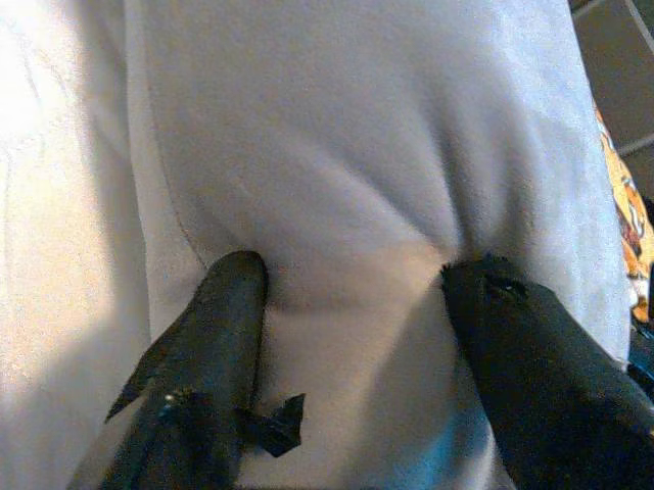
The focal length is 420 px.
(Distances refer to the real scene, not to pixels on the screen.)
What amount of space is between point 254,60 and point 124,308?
0.392 feet

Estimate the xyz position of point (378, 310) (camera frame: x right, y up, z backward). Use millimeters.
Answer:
(10, -13, -90)

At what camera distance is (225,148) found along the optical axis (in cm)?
9.2

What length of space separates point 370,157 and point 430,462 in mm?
63

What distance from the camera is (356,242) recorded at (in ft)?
0.298

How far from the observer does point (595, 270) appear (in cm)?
10.7

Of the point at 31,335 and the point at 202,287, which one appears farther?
the point at 31,335

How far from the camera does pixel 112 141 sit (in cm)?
18.1

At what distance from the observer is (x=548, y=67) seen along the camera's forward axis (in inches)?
3.86

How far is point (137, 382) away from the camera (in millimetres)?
62

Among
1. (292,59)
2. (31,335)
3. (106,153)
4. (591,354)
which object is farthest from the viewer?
(106,153)

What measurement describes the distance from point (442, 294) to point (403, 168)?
3.0 centimetres

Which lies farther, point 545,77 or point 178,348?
point 545,77

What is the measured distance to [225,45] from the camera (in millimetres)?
88

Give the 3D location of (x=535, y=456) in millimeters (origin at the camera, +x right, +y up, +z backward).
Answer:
(33, -33, -67)

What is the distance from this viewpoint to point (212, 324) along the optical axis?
0.072 meters

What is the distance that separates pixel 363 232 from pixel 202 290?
0.036 meters

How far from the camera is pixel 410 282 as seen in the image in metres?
0.092

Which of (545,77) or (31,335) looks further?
(31,335)

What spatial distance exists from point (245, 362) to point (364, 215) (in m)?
0.039

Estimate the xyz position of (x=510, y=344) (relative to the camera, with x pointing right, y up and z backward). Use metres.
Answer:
(0.032, -0.017, -0.073)

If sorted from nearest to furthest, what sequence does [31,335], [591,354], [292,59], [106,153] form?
1. [591,354]
2. [292,59]
3. [31,335]
4. [106,153]

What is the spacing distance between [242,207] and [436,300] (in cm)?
4.8
